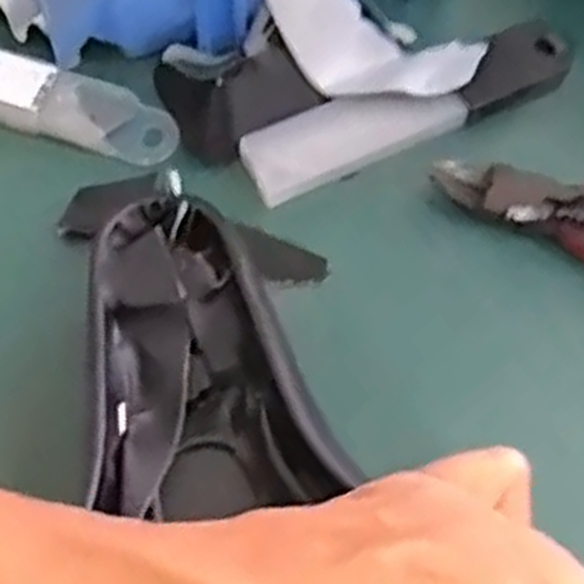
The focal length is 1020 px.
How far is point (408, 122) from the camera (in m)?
0.36
